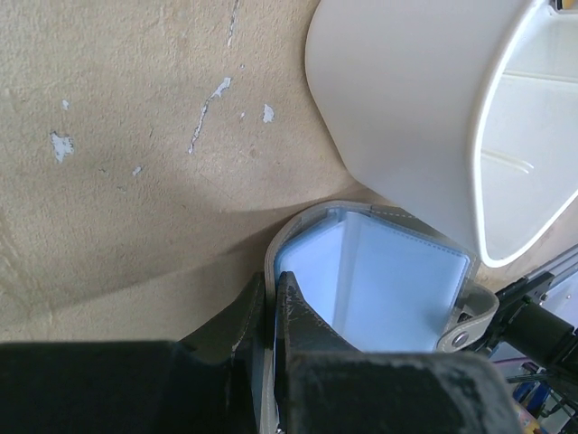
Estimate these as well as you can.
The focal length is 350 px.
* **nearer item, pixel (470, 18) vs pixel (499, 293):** Pixel (470, 18)
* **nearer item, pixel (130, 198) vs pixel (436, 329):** Pixel (130, 198)
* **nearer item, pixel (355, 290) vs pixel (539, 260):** Pixel (355, 290)
